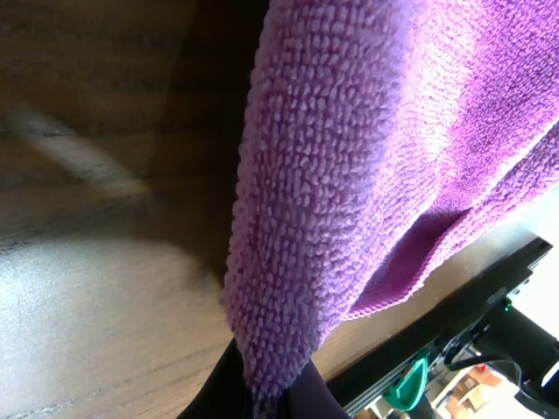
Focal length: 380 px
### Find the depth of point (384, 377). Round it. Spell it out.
twelve inches

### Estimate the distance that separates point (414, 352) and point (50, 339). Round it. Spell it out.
twelve inches

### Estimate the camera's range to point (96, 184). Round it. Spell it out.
three inches

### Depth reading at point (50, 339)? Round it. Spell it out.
three inches

